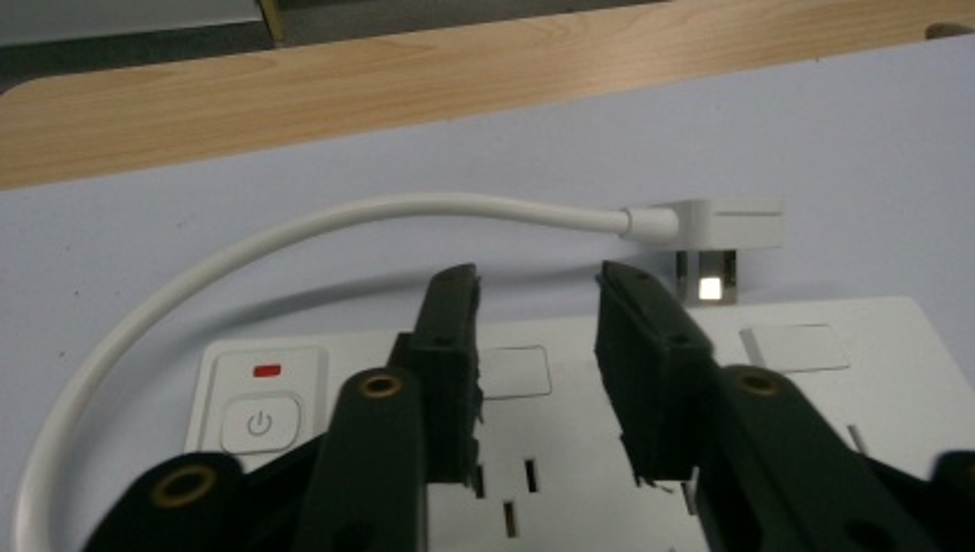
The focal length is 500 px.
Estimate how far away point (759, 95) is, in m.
0.243
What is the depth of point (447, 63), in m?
0.276
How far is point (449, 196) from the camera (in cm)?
14.5
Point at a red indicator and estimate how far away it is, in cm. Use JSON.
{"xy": [265, 371], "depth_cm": 12.8}
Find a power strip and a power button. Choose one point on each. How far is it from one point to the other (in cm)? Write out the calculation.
Power strip: at (557, 500), depth ≈ 11.9 cm
Power button: at (263, 419), depth ≈ 12.1 cm
Gap in the image plane ≈ 7.4 cm
Depth gap = 12.1 - 11.9 = 0.2 cm
Straight-line distance = sqrt(gap in the image plane^2 + depth gap^2) = sqrt(7.4^2 + 0.2^2) = 7.4 cm
